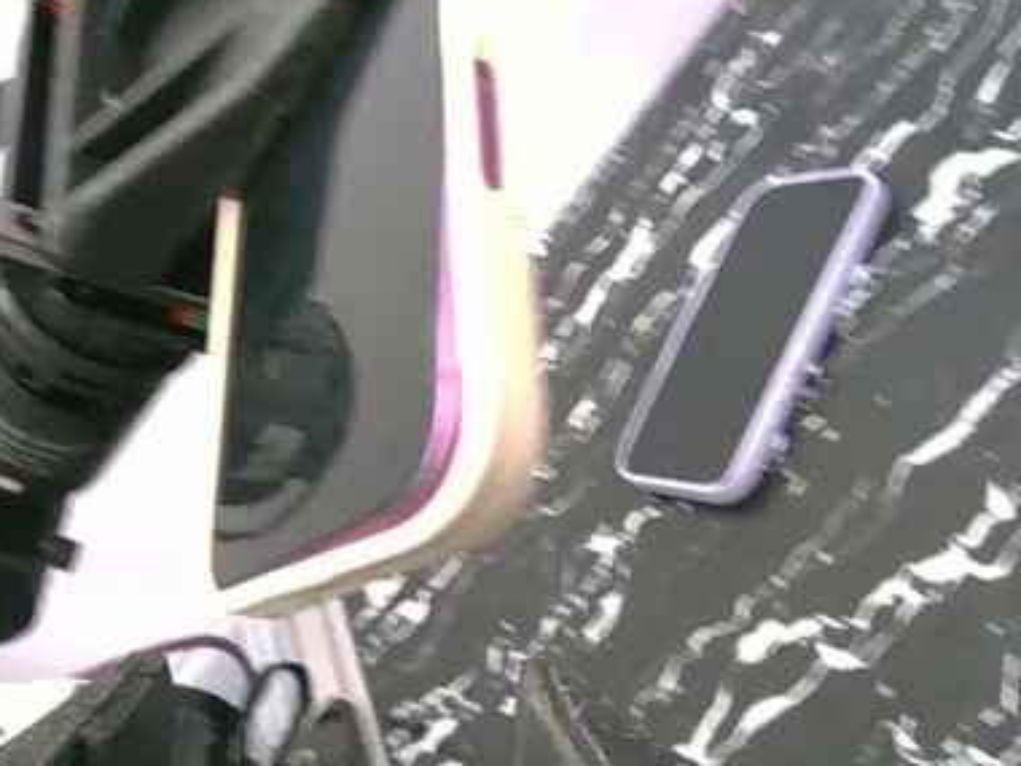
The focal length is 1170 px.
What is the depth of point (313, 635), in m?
0.717
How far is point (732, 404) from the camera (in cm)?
47.9
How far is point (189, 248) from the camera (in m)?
0.223
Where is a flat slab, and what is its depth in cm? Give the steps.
Location: (748, 329)
Edge pixels: (675, 499), (822, 170)
Span in pixels = √((822 - 675)² + (499 - 170)²) = 360 px
Real span ≈ 15.8 cm
Distance = focal length · real span / span in pixels = 1170 · 15.8 / 360 = 51.4 cm
